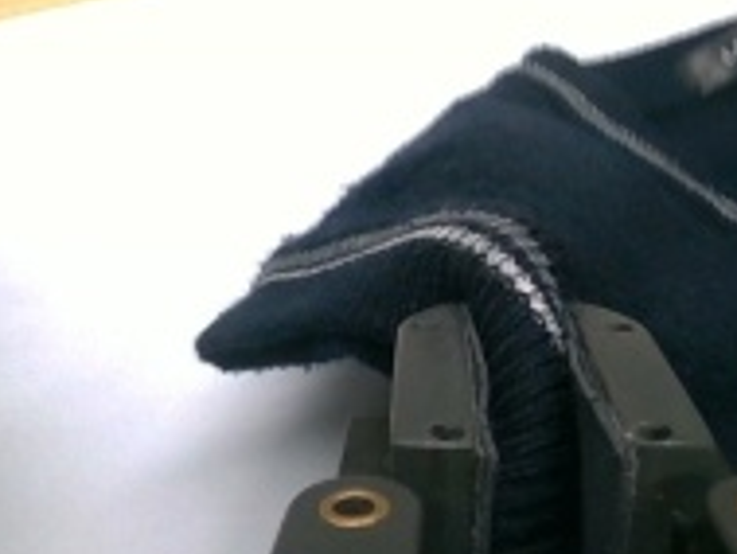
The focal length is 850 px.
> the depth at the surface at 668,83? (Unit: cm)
22.8
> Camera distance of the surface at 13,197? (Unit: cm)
23.9
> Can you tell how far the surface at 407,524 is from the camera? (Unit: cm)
6.8
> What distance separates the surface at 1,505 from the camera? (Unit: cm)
18.8
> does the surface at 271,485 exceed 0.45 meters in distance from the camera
no
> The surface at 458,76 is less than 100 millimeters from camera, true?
no
